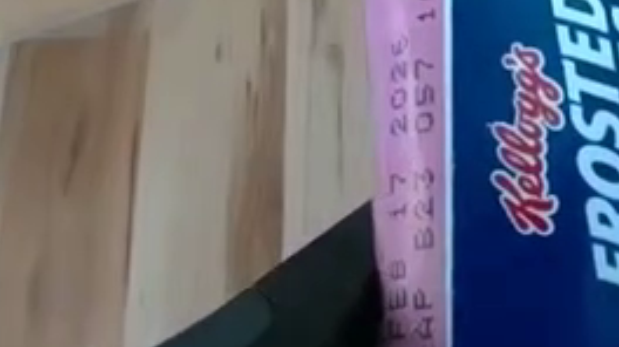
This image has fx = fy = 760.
point column 113, row 123 minus point column 606, row 291 depth:
17.6 cm.
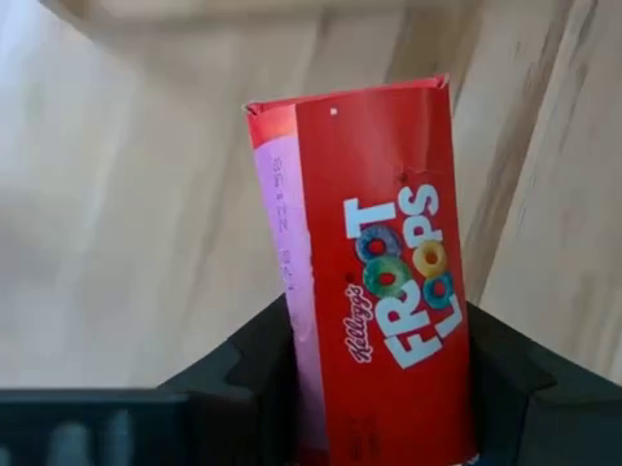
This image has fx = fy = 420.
point column 618, row 289 minus point column 360, row 328 depth:
15.3 cm.
